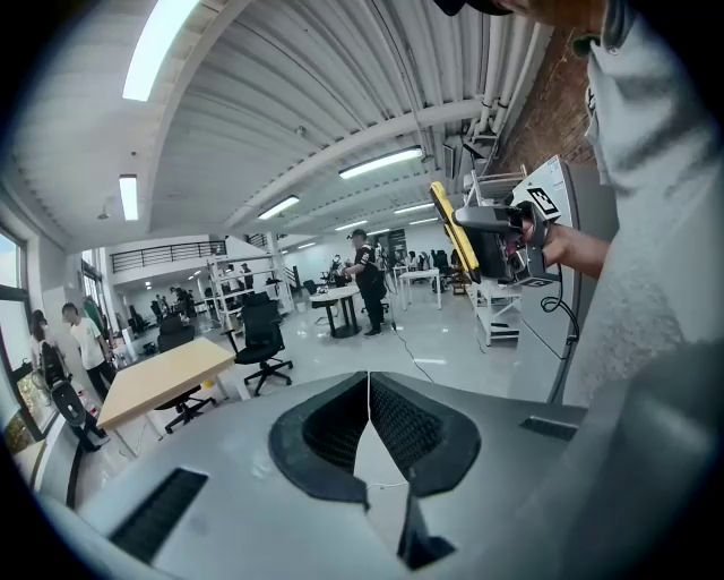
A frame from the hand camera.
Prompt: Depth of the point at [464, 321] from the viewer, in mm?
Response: 2655 millimeters

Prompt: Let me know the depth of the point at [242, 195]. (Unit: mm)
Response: 2682 millimeters

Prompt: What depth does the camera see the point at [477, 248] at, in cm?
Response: 22.2 centimeters

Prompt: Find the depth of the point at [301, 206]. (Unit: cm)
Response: 413.9 centimeters

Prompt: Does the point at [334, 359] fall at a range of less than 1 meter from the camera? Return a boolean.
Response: False

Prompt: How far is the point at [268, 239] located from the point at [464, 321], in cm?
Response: 576.0 centimeters

